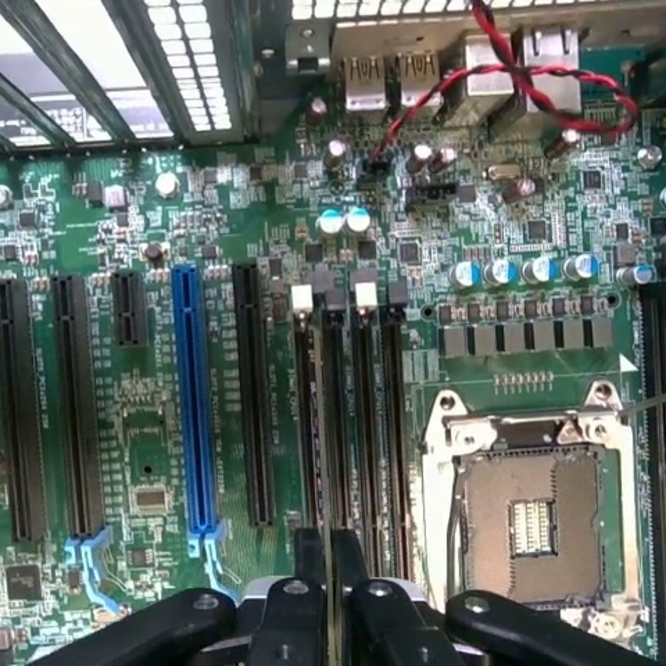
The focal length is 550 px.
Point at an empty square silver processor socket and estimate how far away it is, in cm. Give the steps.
Position in the image: (529, 525)
Edges: (416, 511), (637, 501)
Size in the image = √((637 − 416)² + (511 − 501)²) = 221 px
Physical size ≈ 8.0 cm
Depth = focal length × physical size ÷ size in the image = 550 × 8.0 ÷ 221 = 19.9 cm
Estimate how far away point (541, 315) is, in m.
0.19
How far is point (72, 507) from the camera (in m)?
0.19
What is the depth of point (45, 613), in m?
0.19
